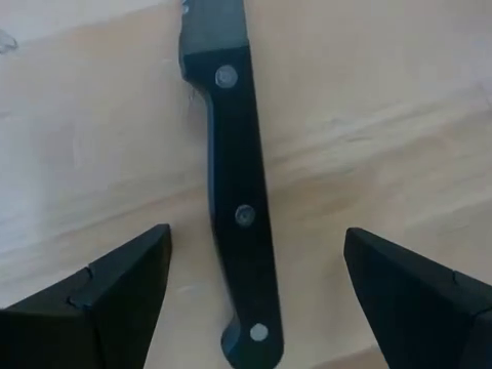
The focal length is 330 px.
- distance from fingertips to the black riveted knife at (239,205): 2.3 centimeters
